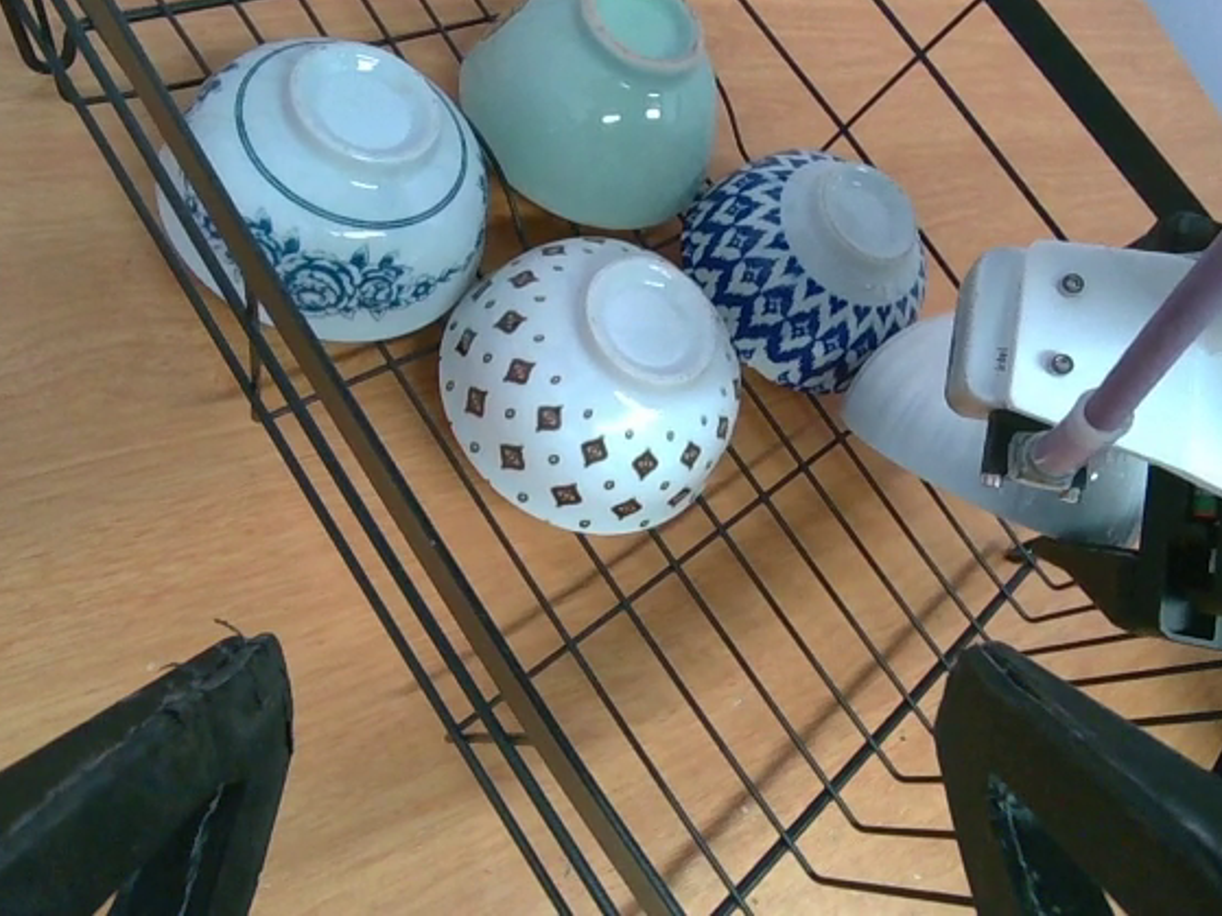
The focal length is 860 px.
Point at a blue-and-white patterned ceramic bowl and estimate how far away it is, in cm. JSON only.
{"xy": [801, 248], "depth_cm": 33.5}
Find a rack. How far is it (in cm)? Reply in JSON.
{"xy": [685, 709], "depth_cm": 32.0}
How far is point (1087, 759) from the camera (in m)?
0.066
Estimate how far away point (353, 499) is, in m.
0.222
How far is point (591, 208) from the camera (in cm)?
34.2
